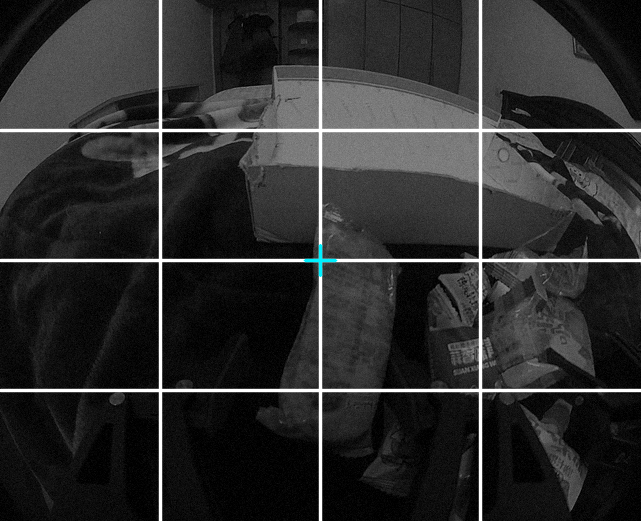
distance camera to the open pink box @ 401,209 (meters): 0.114
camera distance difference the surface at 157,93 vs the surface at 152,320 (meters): 0.916
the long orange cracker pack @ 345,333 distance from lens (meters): 0.086
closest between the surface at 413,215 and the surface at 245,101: surface at 413,215
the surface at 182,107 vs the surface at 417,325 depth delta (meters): 0.197
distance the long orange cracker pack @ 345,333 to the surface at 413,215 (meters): 0.073
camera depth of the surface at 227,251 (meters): 0.132
